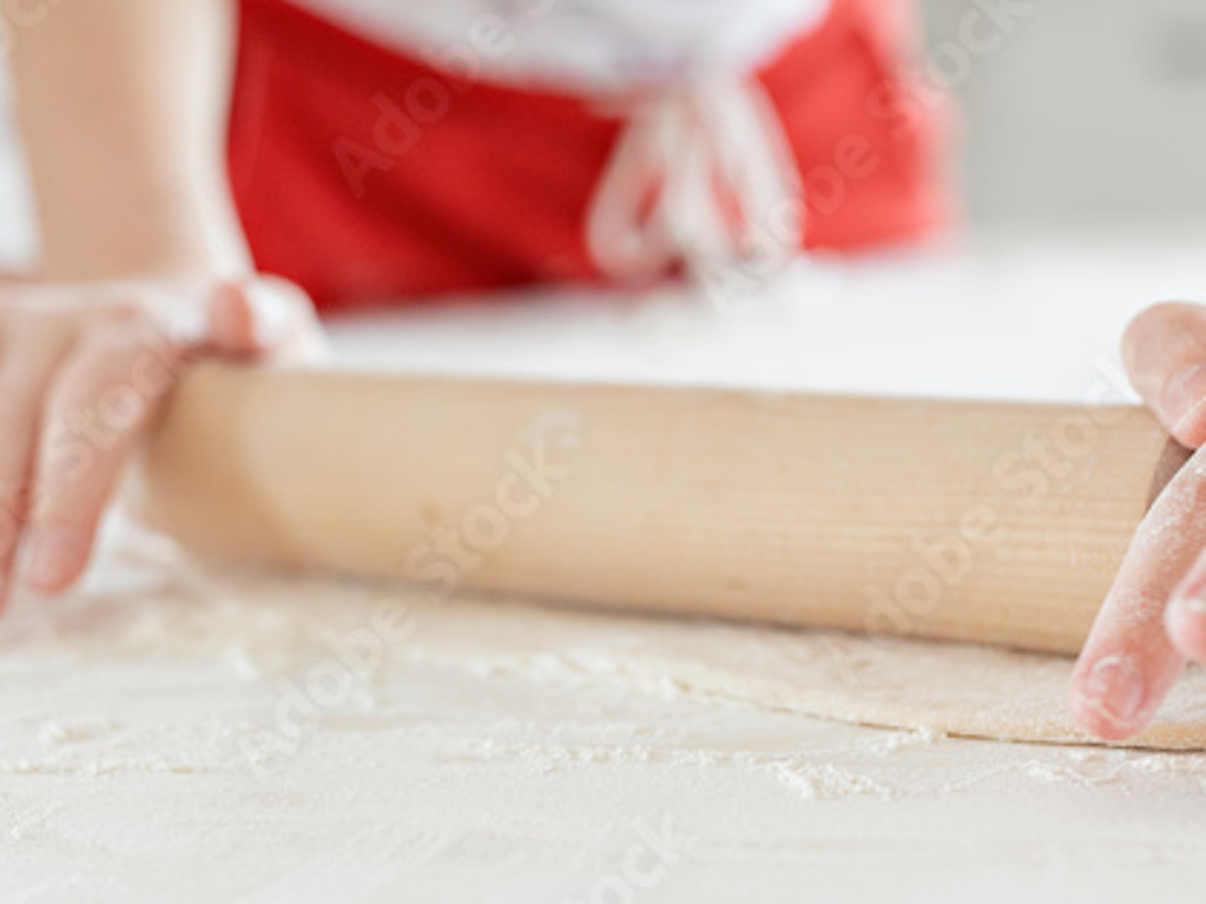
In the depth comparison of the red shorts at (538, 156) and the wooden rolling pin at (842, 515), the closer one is the wooden rolling pin.
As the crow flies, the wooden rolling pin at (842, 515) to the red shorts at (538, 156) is 51.1 centimeters.
